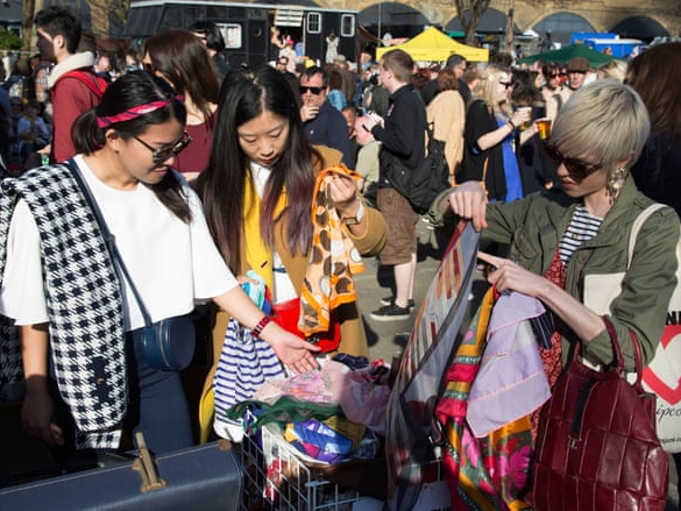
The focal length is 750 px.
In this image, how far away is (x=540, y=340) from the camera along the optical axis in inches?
86.7

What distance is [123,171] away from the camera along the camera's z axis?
248 cm

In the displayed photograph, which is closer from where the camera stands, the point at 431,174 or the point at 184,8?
the point at 431,174

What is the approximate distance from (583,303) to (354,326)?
3.60 feet

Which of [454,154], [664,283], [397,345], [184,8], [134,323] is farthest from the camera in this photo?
[184,8]

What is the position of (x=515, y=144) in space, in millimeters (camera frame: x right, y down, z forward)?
(1658, -1050, 7137)

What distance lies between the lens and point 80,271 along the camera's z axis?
91.0 inches

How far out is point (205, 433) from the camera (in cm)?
305

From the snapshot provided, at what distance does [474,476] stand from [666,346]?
74 centimetres

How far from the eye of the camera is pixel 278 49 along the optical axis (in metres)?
22.3

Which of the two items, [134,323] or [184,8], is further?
[184,8]

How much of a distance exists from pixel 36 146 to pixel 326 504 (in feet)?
37.6

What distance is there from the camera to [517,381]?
2.06 m

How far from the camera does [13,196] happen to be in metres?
2.25

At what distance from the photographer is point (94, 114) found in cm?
247

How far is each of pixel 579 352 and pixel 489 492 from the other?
18.4 inches

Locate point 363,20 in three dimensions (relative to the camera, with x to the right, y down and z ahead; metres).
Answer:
(1.38, -13.91, 44.39)

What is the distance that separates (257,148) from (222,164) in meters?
0.15

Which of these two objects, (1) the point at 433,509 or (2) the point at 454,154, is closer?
(1) the point at 433,509

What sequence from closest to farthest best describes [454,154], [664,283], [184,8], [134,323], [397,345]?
1. [664,283]
2. [134,323]
3. [397,345]
4. [454,154]
5. [184,8]

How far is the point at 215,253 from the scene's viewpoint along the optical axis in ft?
8.95

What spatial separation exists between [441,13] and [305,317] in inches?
1896

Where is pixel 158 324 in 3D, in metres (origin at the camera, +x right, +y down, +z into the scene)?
(-0.62, 0.23, 2.55)
